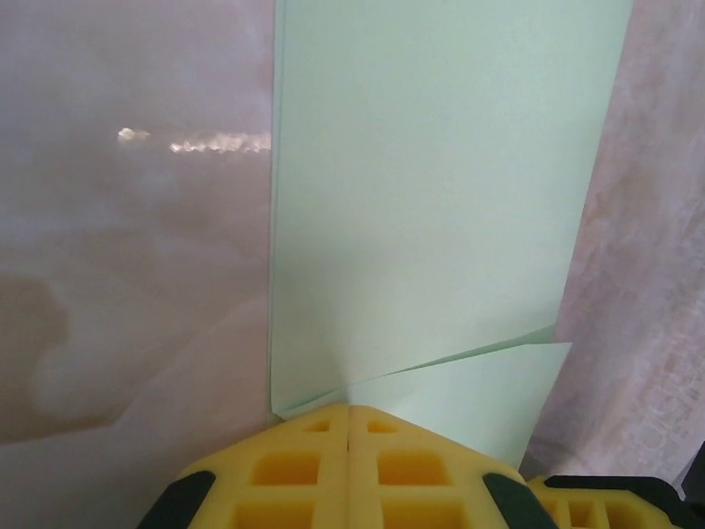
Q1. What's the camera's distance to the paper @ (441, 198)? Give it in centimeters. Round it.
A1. About 9 centimeters.

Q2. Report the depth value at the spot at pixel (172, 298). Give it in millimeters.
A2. About 64 millimeters.

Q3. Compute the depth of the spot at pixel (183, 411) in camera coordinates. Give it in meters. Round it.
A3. About 0.07 meters.

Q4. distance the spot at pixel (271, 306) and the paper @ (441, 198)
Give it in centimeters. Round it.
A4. About 4 centimeters.

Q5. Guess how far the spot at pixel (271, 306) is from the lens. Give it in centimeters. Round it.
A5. About 8 centimeters.

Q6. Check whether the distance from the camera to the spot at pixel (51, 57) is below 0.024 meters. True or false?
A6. False.

